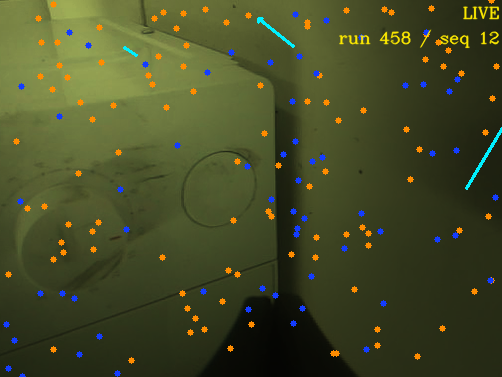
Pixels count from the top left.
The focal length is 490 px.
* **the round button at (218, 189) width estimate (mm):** 35
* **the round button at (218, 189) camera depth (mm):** 213
